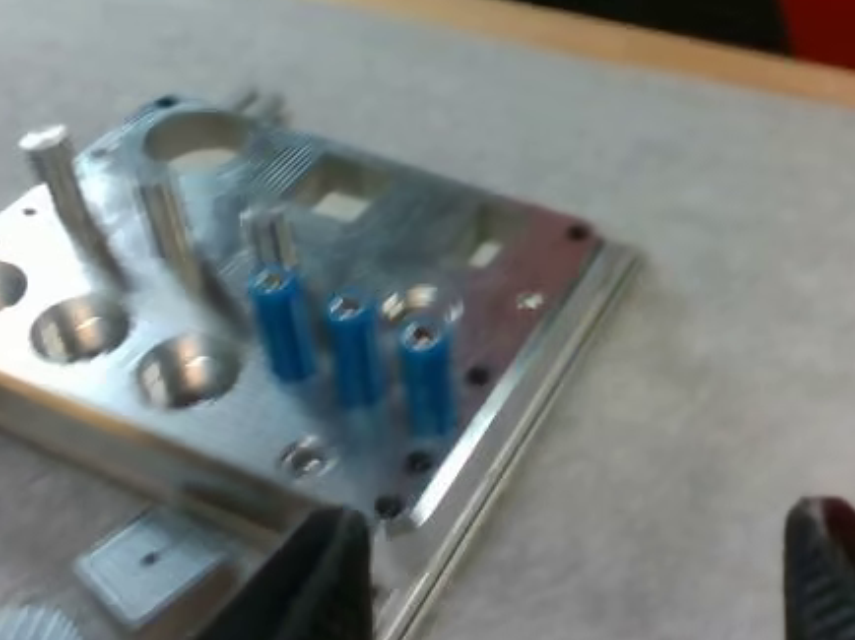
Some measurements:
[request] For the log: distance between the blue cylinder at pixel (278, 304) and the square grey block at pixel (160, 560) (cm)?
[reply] 10.1 cm.
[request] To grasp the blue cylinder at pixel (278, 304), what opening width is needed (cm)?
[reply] 1.9 cm.
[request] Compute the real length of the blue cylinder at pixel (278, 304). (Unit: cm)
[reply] 4.6 cm.
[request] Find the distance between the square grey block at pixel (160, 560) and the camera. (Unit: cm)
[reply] 43.4 cm.
